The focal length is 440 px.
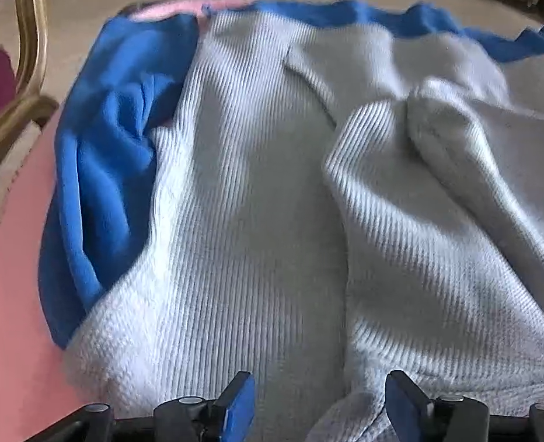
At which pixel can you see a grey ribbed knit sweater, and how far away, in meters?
[263,216], 0.232 meters

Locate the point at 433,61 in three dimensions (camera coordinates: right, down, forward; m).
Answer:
(0.149, -0.158, 0.377)

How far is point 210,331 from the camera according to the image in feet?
0.611

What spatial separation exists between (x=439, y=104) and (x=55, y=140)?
0.240 metres

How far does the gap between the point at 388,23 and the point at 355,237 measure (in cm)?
33.2

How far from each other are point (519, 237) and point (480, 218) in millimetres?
24

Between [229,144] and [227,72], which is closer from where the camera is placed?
[229,144]

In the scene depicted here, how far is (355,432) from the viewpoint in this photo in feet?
0.446

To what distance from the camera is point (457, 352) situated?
0.172 meters

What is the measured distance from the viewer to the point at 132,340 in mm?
165

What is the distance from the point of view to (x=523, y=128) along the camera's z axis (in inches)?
11.25

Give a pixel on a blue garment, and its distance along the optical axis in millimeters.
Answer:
[100, 158], 225 millimeters

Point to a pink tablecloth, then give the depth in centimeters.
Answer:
(6, 333), 18.3 centimeters

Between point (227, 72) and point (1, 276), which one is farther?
point (227, 72)

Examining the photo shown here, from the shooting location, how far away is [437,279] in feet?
0.617

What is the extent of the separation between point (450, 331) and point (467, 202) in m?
0.081

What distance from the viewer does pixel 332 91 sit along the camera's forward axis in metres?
0.326

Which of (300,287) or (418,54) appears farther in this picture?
(418,54)

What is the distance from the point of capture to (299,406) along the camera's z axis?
16.4cm

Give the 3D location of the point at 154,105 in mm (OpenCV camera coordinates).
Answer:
(-80, -79, 280)
